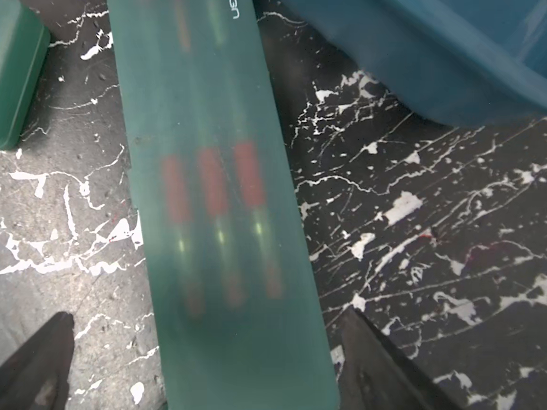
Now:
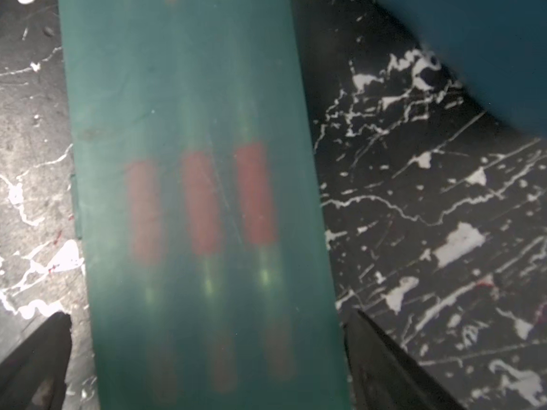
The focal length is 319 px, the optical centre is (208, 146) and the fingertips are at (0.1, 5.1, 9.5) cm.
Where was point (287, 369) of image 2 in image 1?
[277, 289]
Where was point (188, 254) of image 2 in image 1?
[205, 214]
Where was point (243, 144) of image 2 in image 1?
[238, 140]
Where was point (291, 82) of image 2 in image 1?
[267, 98]
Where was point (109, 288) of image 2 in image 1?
[155, 240]
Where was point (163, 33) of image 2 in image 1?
[182, 73]
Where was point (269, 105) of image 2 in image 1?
[253, 115]
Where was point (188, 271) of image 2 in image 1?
[206, 226]
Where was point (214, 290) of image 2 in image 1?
[224, 238]
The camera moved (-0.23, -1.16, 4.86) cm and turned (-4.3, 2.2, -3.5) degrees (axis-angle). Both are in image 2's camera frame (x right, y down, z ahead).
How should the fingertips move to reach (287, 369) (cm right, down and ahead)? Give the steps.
Same point in image 1: (277, 289)
Lens distortion: small
Corrected for the turn = (277, 289) rotated by (4.3, -2.2, 3.5) degrees = (255, 264)
Disparity in y = 264 - 369 = -105 px
Pixels from centre = 264 - 146 = 118 px
Depth = (focal length · move down - pixels from centre · move ahead) / disparity = (319 · (-1.16) - 118 · 4.86) / (-105) = (-370.04 - 573.48) / (-105) = -943.52 / (-105) = 9.0 cm
Right of the camera ≈ 2.2 cm
Down from the camera ≈ 5.9 cm
From the fingertips = (right, down, depth) - fingertips = (2.2, 5.9, 9.0) - (0.1, 5.1, 9.5) = (2.1, 0.8, -0.5) cm
If I closed now, would that point be between the fingertips? maybe
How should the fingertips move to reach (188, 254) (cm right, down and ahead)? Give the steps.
Same point in image 1: (205, 214)
Lens distortion: small
Corrected for the turn = (205, 214) rotated by (4.3, -2.2, 3.5) degrees = (189, 189)
Disparity in y = 189 - 254 = -65 px
Pixels from centre = 189 - 146 = 43 px
Depth = (focal length · move down - pixels from centre · move ahead) / disparity = (319 · (-1.16) - 43 · 4.86) / (-65) = (-370.04 - 208.98) / (-65) = -579.02 / (-65) = 8.9 cm
Right of the camera ≈ -0.6 cm
Down from the camera ≈ 2.8 cm
From the fingertips = (right, down, depth) - fingertips = (-0.6, 2.8, 8.9) - (0.1, 5.1, 9.5) = (-0.7, -2.3, -0.6) cm
If I closed now, would that point be between the fingertips? no
